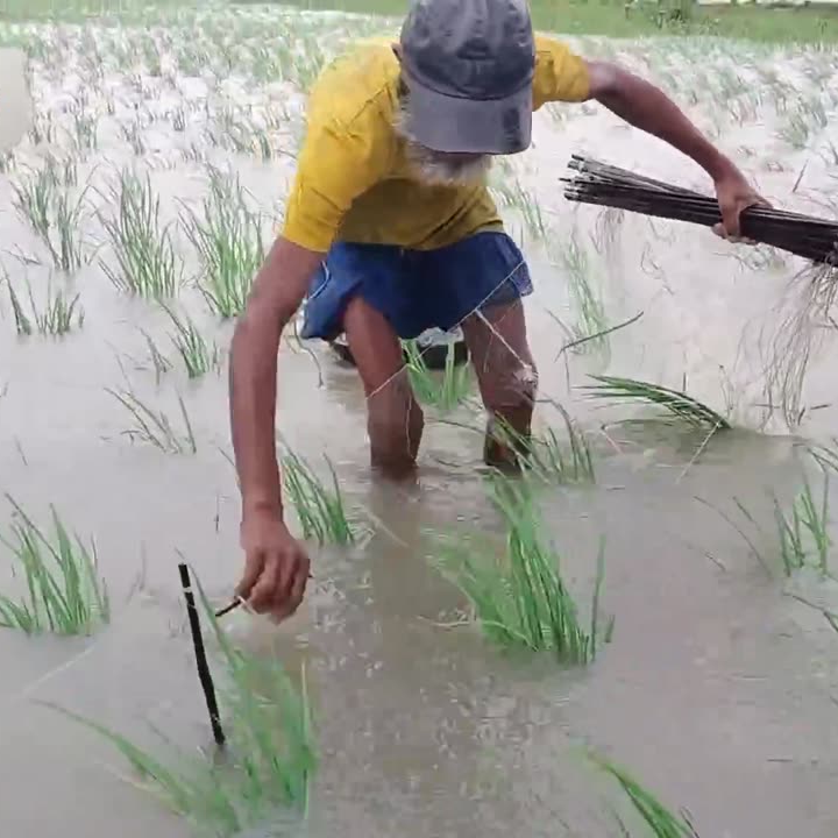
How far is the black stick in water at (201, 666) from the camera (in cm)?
121.2
